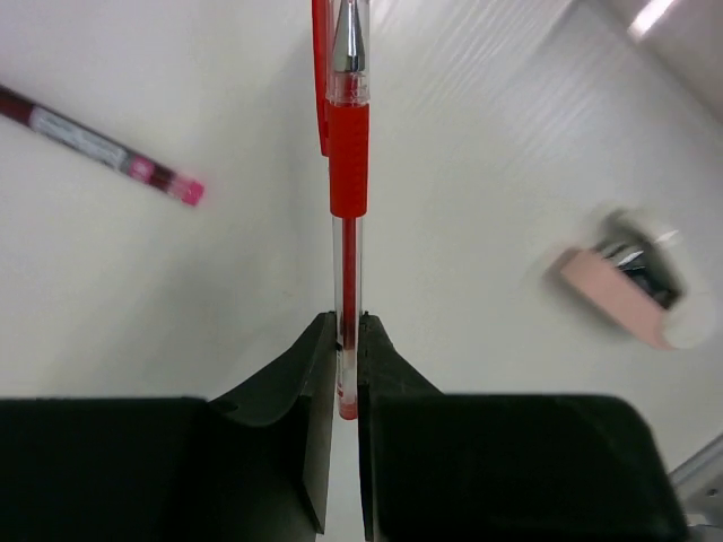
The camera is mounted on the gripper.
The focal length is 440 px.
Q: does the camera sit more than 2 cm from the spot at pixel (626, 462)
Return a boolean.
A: true
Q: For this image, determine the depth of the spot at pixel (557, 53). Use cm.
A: ~16.5 cm
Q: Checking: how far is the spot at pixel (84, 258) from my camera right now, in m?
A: ~0.180 m
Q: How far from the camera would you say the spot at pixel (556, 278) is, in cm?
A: ~20.3 cm
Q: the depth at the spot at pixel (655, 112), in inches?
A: ~6.9 in
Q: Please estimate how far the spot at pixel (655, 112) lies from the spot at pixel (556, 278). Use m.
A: ~0.078 m
